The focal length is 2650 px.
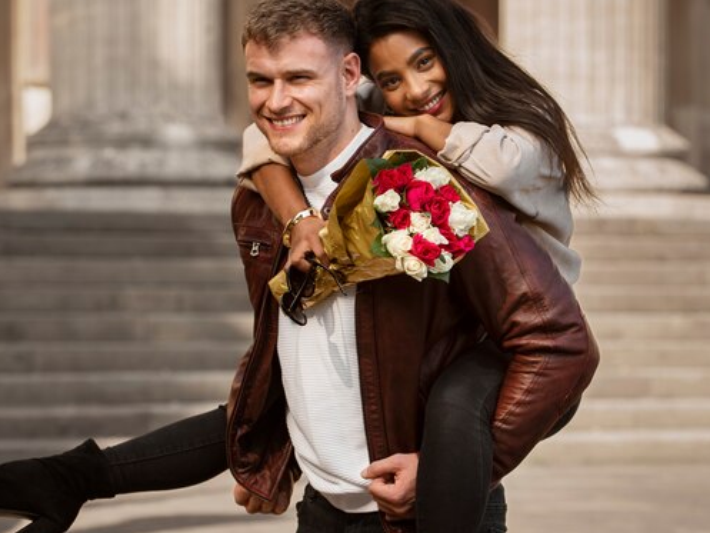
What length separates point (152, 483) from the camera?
16.8 feet

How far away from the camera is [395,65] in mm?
5112

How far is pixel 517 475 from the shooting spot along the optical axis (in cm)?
1440

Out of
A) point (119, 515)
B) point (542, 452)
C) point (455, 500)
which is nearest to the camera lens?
point (455, 500)

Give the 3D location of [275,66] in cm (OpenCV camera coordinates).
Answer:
(-15, -36, 481)

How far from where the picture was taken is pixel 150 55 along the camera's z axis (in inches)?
875

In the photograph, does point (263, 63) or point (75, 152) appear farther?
point (75, 152)

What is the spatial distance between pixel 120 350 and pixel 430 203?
11.5 m

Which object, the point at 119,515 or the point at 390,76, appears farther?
the point at 119,515

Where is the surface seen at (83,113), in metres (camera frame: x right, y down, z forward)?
(-2.30, -1.30, 22.45)

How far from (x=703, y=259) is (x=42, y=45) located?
82.6 ft

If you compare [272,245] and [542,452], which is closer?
[272,245]

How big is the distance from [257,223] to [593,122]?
18.6 m

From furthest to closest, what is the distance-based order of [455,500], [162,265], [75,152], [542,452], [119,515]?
[75,152], [162,265], [542,452], [119,515], [455,500]

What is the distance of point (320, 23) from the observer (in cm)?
484

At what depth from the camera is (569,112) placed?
23497mm

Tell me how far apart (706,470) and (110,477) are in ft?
32.1

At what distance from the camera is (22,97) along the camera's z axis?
34.4m

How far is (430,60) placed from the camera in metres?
5.10

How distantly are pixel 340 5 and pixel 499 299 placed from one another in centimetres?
65

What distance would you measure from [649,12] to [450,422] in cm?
1937

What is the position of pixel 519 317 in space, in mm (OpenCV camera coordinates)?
(293, 92, 4722)

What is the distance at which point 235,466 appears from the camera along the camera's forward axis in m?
5.12
